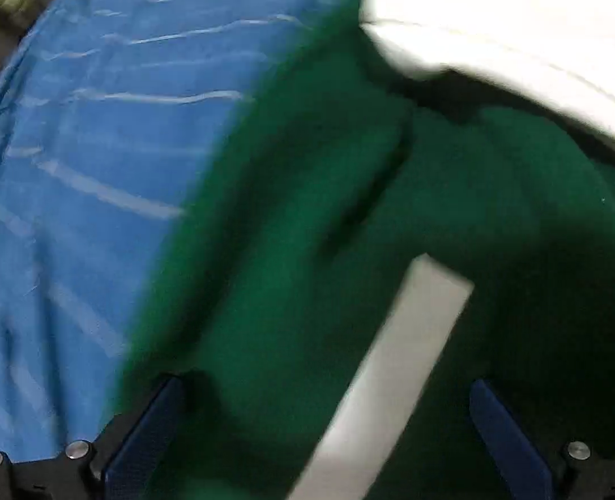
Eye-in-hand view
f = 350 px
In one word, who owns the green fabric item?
Unknown
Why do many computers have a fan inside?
The fan moves air over hot parts to keep them from overheating.
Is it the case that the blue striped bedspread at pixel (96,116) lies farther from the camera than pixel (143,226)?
yep
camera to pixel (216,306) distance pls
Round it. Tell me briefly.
Somewhere near 12 cm.
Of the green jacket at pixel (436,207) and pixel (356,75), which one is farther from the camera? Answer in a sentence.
My answer is pixel (356,75).
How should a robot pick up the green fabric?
Pinch a raised fold gently and lift slowly so the cloth doesn't snag or slip.
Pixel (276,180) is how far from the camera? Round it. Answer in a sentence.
The depth is 13 cm.
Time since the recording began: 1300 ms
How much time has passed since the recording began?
1300 ms
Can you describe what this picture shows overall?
A dark green piece of fabric, apparently a garment, lies on a blue cloth with pale lines. There is a white strip on the green fabric and something white at the top right. Parts of a dark gripper show at the bottom corners.
